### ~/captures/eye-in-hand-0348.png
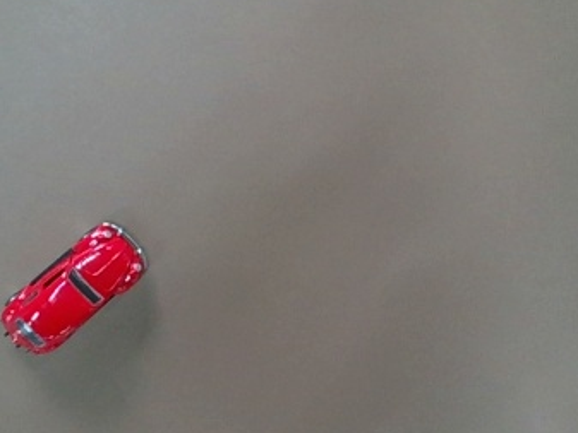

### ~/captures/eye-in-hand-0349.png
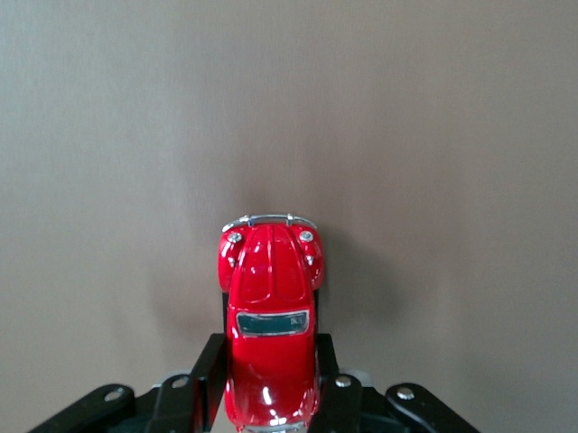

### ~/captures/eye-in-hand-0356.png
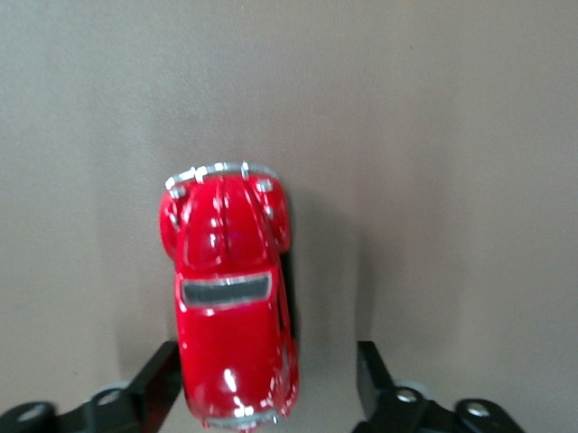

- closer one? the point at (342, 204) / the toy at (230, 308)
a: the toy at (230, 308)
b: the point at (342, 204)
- a
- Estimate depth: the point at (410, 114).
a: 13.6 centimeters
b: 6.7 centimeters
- a
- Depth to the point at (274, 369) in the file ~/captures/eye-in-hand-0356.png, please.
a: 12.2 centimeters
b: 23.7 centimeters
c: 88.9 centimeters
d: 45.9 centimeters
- a
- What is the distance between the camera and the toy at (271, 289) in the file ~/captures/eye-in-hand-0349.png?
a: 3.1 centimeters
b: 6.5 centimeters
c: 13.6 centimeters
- c
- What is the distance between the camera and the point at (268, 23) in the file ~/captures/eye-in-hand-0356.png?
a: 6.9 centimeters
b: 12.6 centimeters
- b
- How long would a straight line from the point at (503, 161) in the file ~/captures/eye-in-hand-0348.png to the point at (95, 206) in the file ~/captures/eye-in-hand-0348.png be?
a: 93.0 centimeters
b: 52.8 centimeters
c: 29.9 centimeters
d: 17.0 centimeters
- c
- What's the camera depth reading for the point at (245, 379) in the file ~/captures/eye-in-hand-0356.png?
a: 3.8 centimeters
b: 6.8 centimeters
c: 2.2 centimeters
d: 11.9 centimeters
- d
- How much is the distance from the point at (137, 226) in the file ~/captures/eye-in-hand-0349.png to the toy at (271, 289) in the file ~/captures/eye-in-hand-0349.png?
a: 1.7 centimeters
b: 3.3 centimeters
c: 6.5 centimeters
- c
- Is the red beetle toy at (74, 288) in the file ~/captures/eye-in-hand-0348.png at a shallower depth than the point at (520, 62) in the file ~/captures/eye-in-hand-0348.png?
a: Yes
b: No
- a
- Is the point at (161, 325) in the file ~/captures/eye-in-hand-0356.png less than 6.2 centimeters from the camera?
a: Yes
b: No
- b
